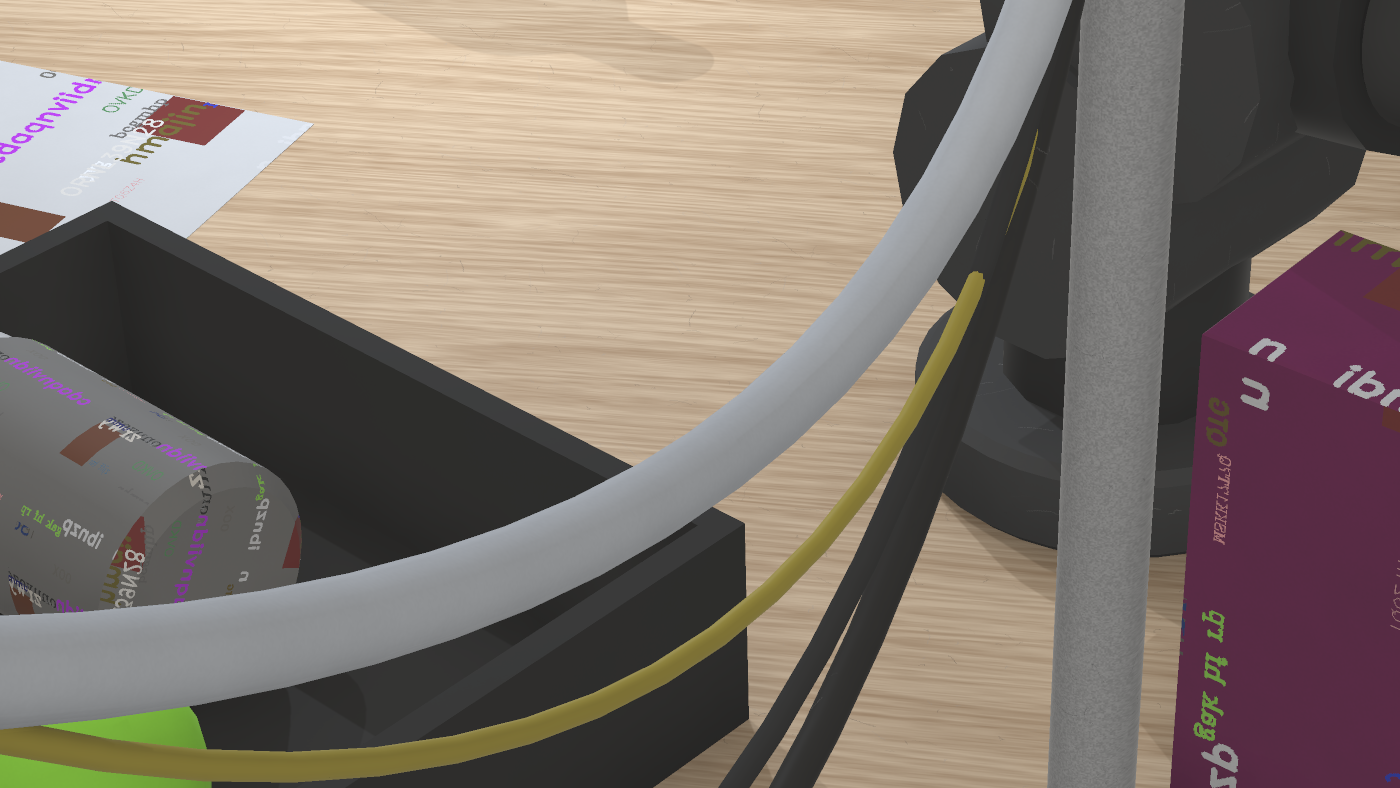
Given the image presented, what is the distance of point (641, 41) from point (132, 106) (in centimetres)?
21.9

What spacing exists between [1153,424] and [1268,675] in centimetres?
19.1

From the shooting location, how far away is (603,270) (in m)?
1.24

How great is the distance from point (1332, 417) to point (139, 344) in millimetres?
469

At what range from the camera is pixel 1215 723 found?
0.94 m

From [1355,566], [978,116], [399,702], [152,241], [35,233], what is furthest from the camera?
[35,233]

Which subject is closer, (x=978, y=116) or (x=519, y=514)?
(x=978, y=116)

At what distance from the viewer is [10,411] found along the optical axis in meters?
1.02

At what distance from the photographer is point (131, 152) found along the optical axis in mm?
1328

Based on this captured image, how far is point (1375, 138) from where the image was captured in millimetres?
971

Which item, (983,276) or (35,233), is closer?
(983,276)

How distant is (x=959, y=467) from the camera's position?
1089 mm

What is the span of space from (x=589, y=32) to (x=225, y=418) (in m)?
0.34

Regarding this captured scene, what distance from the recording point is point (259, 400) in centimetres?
111.3

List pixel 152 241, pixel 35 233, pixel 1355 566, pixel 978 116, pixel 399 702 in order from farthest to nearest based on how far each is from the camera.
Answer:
pixel 35 233 > pixel 152 241 > pixel 399 702 > pixel 1355 566 > pixel 978 116

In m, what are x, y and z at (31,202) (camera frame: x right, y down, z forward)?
(-0.267, -0.076, 1.295)

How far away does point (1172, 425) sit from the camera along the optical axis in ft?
3.54

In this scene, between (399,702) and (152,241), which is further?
(152,241)

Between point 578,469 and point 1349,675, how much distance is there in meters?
0.25

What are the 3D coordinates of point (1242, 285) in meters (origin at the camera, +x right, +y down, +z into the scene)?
(0.180, -0.036, 1.076)

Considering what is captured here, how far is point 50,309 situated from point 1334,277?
461mm

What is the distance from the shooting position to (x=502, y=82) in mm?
1372

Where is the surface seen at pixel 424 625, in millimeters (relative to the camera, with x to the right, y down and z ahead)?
(-37, 31, 437)
